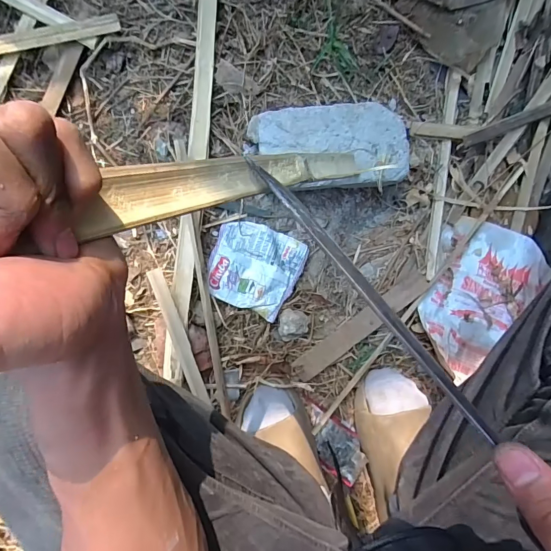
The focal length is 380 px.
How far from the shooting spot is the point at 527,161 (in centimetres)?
55.9

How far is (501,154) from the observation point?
0.56 m

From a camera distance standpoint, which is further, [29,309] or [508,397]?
[508,397]

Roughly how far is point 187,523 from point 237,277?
350 mm

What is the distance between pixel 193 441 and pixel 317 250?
330mm

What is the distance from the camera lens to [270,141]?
0.49m

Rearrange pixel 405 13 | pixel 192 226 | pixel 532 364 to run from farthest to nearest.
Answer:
pixel 405 13
pixel 192 226
pixel 532 364

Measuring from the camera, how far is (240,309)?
1.821 ft

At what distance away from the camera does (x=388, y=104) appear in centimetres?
56.9

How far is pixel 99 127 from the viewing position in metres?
0.53

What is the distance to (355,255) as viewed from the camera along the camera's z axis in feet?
1.90

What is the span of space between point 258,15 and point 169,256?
35.9 cm

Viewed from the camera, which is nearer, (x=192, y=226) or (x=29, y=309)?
(x=29, y=309)

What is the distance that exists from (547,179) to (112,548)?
2.286 feet

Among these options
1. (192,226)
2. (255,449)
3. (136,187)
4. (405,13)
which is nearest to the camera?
(136,187)

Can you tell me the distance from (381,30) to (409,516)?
0.63m

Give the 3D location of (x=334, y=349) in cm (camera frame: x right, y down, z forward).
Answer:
(8.7, 10.9, 56.5)

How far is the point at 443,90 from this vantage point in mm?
572

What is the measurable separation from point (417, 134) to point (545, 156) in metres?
0.20

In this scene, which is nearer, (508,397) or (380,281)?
(508,397)

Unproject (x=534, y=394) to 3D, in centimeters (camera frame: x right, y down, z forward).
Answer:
(21.2, 9.7, 31.2)

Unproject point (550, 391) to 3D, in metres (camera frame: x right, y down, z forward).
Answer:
(0.210, 0.089, 0.291)

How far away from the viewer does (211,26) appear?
51.8 cm
